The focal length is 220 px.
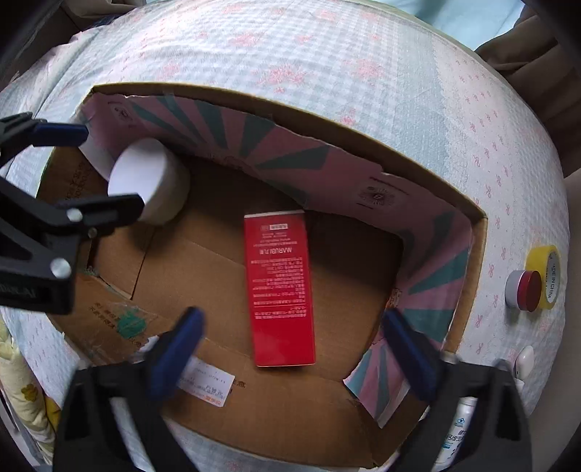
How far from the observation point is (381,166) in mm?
93

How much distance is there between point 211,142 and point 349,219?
115 millimetres

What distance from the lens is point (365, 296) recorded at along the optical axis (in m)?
0.16

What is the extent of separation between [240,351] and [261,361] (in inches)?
1.40

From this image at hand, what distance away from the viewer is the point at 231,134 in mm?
116

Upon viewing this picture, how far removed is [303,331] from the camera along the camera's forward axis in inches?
5.25

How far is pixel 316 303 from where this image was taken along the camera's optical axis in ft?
0.53

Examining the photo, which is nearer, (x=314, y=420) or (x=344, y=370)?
(x=314, y=420)

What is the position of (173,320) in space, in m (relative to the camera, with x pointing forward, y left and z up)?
(0.161, 0.098, -0.061)

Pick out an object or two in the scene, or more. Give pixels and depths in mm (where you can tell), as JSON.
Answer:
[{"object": "white bottle", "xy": [458, 436]}, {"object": "red carton", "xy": [278, 289], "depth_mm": 135}, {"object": "small red-capped container", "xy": [523, 291]}, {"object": "yellow tape roll", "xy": [547, 276]}, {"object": "box", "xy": [291, 428], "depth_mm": 94}]

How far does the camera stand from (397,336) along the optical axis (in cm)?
8.9

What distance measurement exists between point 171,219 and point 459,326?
0.21 metres

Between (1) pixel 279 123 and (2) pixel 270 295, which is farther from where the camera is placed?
(2) pixel 270 295

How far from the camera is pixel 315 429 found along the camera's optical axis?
3.78 inches

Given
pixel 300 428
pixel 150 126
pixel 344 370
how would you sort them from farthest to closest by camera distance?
pixel 344 370
pixel 150 126
pixel 300 428

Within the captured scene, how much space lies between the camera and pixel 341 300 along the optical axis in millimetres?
162

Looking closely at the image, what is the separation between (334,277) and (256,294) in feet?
0.20

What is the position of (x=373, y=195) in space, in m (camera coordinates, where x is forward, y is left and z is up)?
(0.119, -0.048, 0.030)
